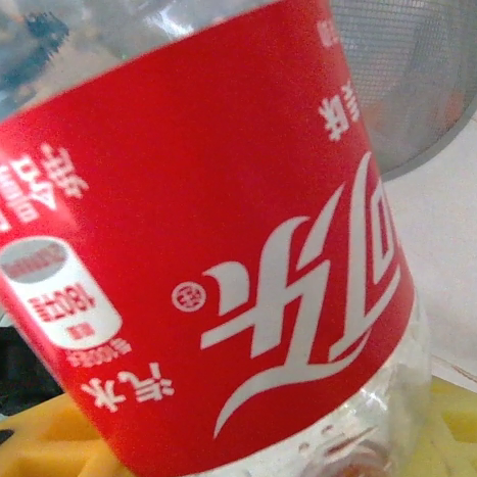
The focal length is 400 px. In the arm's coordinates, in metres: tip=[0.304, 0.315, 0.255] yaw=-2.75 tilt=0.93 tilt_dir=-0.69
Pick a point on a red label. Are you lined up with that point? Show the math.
Red label: at (207, 256)
Spot straight below the gripper: (281, 388)
Offset right in the picture ≈ 0.020 m, after correcting for the viewing angle (in raw pixels, the point is left of the landing spot)
Offset up in the picture ≈ 0.017 m
Picture right, in the arm's axes = (cos(yaw), sin(yaw)) = (cos(-2.75), sin(-2.75)) = (-0.924, -0.382)
Picture up, in the arm's axes = (-sin(yaw), cos(yaw)) = (0.382, -0.924)
Move = offset right × picture right + offset up × picture up = 0.020 × (-0.924, -0.382) + 0.017 × (0.382, -0.924) = (-0.012, -0.023) m
Goal = tip + move = (0.304, 0.315) + (-0.012, -0.023) = (0.292, 0.292) m
Length of the move = √((-0.012)² + (-0.023)²) = 0.026 m
Lined up (within 0.02 m)? 0.026 ≥ 0.02, so no
